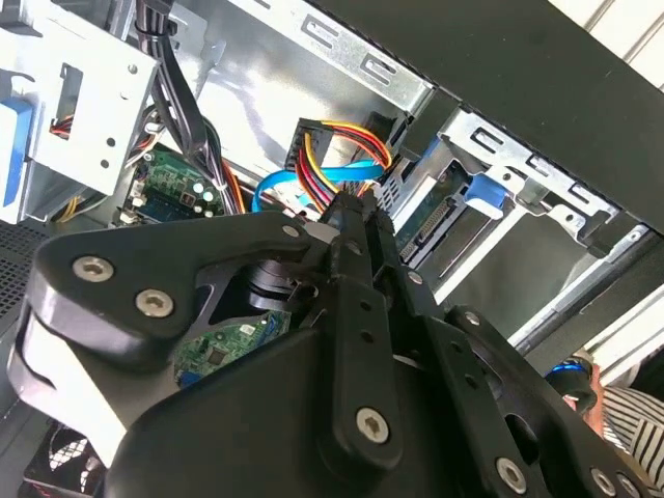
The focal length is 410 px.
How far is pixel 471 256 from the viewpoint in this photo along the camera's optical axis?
0.628 ft

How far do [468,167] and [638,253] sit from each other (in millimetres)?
79

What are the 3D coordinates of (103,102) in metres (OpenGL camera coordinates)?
(-0.083, 0.053, -0.149)

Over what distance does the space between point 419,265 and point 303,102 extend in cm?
17.2

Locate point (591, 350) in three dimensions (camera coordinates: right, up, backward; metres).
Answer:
(0.281, -0.111, -0.438)

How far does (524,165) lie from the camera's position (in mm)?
151

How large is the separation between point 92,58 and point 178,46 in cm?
10.4

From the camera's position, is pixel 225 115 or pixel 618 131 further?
pixel 225 115

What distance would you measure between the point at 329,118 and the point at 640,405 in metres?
0.781

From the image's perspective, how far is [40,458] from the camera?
311mm

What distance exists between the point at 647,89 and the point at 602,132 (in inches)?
0.67

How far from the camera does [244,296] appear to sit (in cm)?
10.6

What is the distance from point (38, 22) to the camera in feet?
0.447

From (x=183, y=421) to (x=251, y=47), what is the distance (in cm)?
28.4

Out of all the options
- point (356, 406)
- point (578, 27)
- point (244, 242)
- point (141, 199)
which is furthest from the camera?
point (141, 199)

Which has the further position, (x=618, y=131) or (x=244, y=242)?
(x=618, y=131)

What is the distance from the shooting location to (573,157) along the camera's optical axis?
0.472 feet

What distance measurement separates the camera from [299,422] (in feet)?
0.217

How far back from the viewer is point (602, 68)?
0.421 feet

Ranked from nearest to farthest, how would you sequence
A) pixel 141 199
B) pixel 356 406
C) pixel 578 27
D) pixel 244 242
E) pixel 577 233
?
pixel 356 406 → pixel 244 242 → pixel 578 27 → pixel 577 233 → pixel 141 199

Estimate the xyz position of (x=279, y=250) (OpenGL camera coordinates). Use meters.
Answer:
(-0.013, -0.001, -0.107)

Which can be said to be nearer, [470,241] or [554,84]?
[554,84]

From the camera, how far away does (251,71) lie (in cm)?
29.5
